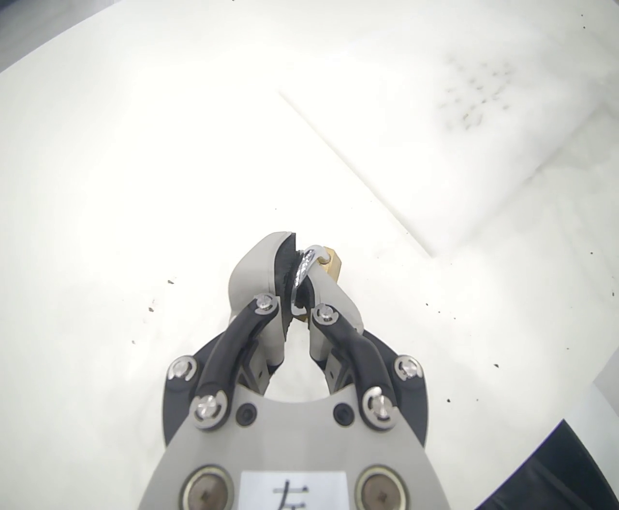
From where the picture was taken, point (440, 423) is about 6.0 inches away.
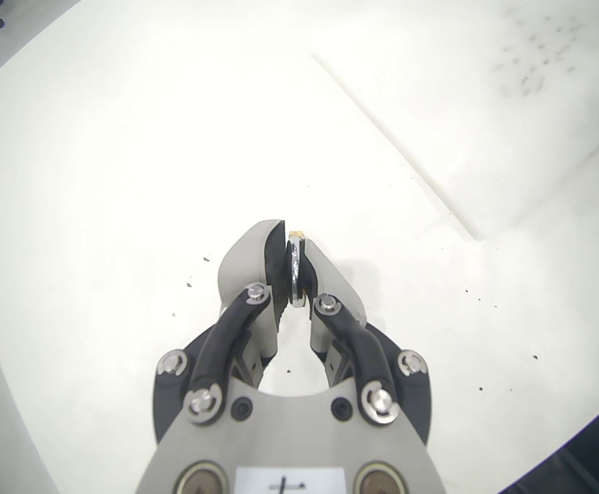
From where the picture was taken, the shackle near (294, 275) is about 4.2 inches away.
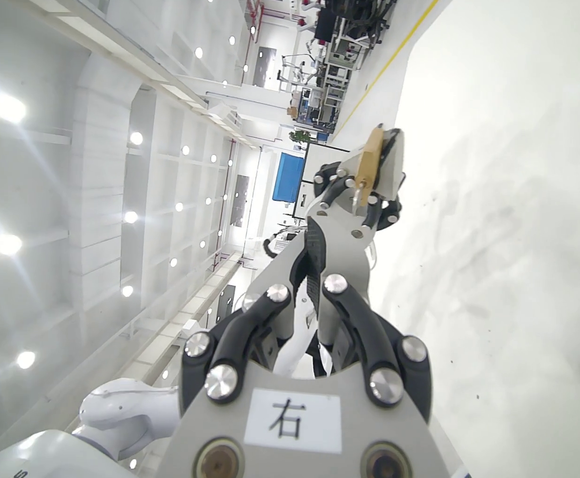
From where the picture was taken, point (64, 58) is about 94.7 inches away.
